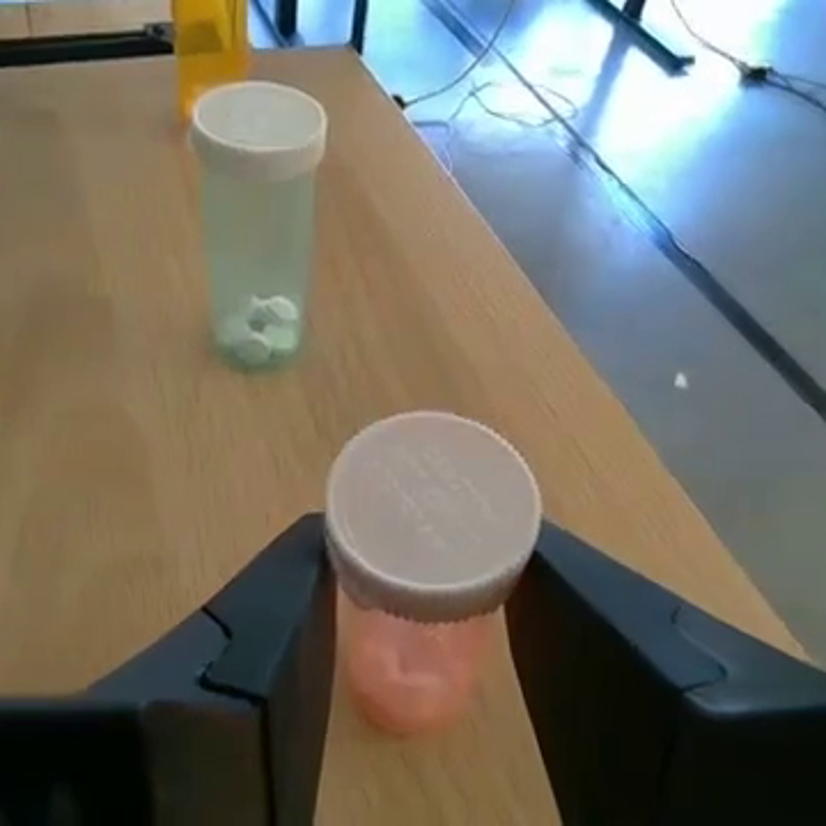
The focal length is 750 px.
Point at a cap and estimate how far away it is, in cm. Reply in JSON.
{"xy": [432, 505], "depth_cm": 8.4}
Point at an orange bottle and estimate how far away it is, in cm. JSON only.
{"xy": [214, 53], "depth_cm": 22.7}
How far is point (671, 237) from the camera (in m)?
1.96
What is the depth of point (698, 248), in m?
1.94
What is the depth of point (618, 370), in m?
1.62
